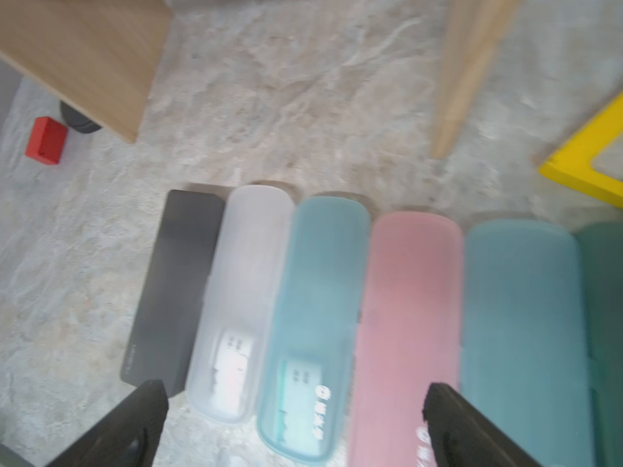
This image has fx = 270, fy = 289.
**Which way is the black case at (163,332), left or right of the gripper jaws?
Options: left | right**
left

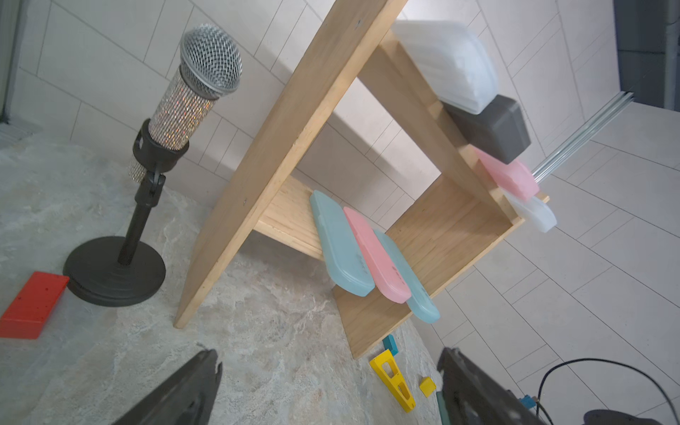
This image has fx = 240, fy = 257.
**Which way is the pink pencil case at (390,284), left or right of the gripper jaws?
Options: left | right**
right

